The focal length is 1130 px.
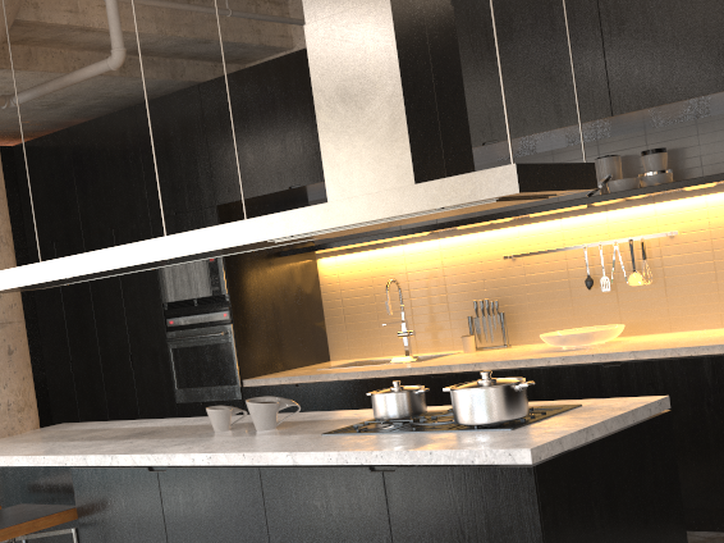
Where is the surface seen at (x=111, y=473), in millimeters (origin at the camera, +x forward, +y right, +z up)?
(4484, -1009, -814)

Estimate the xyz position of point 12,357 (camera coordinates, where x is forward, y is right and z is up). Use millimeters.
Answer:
(5958, -1883, -463)

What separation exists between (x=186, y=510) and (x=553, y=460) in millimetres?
1511

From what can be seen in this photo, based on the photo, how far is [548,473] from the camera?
11.2 feet

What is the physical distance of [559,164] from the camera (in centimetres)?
378

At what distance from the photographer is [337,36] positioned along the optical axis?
4.01m

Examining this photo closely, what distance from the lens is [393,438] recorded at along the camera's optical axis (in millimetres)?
3913

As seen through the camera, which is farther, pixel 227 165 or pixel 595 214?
pixel 227 165

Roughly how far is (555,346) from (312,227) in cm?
344

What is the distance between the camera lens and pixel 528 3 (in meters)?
6.31

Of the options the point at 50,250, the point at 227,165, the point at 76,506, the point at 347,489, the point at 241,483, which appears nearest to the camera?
the point at 347,489

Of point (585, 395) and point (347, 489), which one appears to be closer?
point (347, 489)

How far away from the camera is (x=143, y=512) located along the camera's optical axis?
4382 mm

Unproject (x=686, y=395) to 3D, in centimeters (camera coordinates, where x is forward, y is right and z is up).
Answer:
(593, 164, -63)

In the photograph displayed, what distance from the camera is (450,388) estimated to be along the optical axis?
3931mm

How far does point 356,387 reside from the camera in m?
7.20

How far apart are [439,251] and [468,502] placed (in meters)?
4.57

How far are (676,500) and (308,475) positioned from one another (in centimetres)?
131

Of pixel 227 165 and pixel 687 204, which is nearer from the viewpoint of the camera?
pixel 687 204

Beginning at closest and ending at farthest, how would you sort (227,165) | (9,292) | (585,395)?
(9,292)
(585,395)
(227,165)

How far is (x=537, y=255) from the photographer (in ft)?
24.6

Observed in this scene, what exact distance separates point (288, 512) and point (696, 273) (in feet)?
12.5

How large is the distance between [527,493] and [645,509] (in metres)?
0.73
